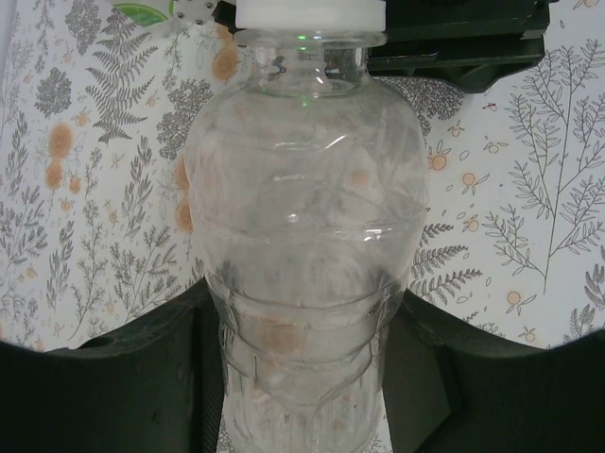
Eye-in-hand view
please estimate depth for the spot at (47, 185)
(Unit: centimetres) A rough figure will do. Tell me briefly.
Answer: From the viewpoint of this photo, the spot at (47, 185) is 43 centimetres away.
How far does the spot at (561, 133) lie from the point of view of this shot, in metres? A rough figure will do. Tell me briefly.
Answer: In this image, the depth of the spot at (561, 133) is roughly 0.25 metres.
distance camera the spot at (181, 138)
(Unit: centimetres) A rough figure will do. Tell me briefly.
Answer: The spot at (181, 138) lies at roughly 36 centimetres from the camera.
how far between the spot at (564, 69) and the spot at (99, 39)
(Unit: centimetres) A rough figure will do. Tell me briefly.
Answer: From the spot at (564, 69) to the spot at (99, 39) it is 44 centimetres.
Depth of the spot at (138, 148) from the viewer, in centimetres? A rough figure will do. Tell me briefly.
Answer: From the viewpoint of this photo, the spot at (138, 148) is 38 centimetres away.
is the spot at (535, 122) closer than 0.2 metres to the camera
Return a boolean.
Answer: false
